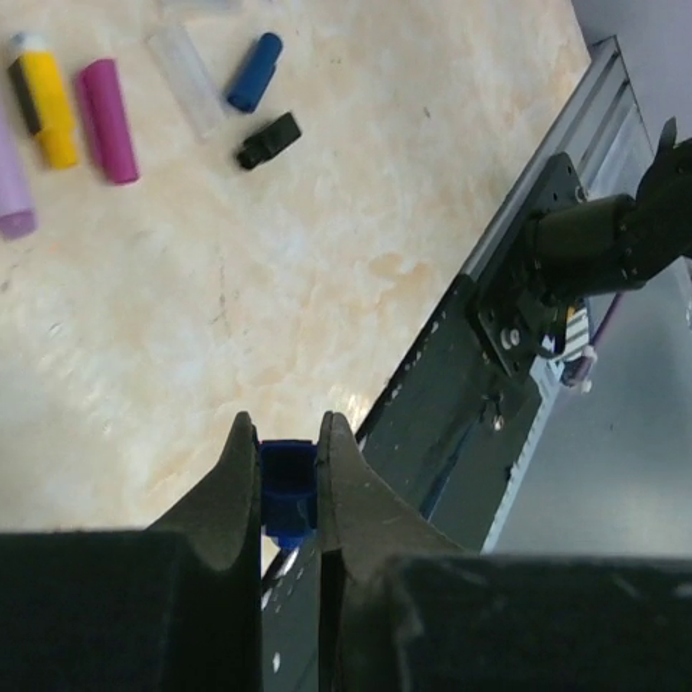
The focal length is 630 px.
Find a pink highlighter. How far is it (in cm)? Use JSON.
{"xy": [97, 87], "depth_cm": 21.2}
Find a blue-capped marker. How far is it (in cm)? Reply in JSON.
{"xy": [250, 82], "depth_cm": 26.1}
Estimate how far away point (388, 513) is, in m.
0.087
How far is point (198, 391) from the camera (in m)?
0.242
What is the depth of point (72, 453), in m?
0.206
